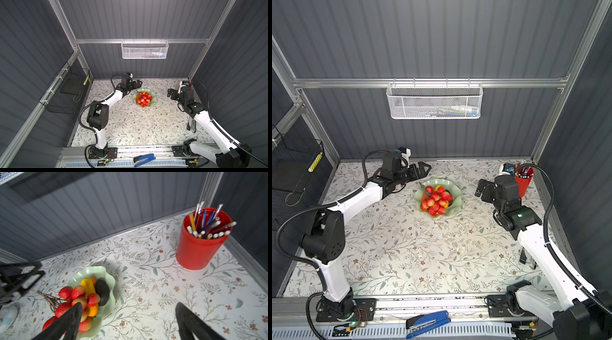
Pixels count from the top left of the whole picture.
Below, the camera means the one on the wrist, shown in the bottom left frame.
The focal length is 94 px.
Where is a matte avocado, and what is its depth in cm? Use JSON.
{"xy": [102, 291], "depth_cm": 33.8}
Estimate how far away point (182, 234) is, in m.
0.26
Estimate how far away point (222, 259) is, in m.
0.32
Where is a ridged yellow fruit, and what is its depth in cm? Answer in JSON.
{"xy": [87, 284], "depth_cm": 33.1}
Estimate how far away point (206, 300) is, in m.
0.28
